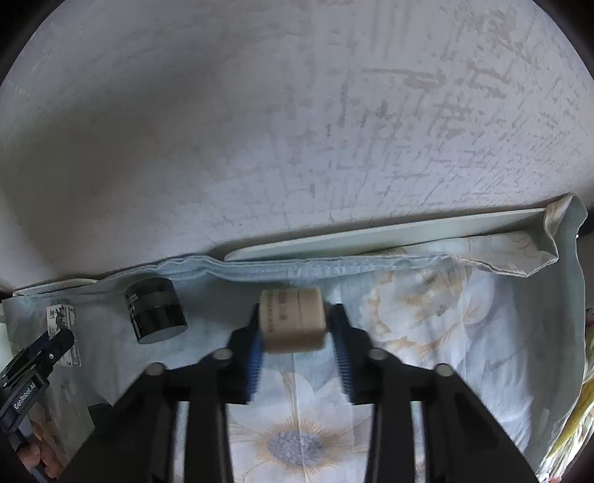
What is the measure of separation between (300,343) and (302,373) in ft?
0.144

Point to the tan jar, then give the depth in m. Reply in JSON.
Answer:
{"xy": [293, 319], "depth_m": 0.103}

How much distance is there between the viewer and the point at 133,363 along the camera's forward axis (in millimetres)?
136

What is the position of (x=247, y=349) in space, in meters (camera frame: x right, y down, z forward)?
(-0.019, 0.039, 0.083)

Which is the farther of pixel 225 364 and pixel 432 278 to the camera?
pixel 432 278

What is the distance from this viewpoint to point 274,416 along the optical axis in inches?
4.88

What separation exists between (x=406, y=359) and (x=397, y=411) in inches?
3.63

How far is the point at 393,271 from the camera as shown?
0.460 feet

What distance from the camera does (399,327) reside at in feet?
0.436

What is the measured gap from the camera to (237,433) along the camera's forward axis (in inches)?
4.72

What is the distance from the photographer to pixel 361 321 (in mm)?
135

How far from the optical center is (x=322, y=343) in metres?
0.105

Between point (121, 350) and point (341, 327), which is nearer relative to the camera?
point (341, 327)

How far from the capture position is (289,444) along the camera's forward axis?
116mm

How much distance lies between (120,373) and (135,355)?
3.2 centimetres

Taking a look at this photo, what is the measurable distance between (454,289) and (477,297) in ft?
0.085

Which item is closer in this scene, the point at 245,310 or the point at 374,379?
the point at 374,379

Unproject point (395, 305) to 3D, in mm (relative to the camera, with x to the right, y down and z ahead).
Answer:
(64, 36, 136)
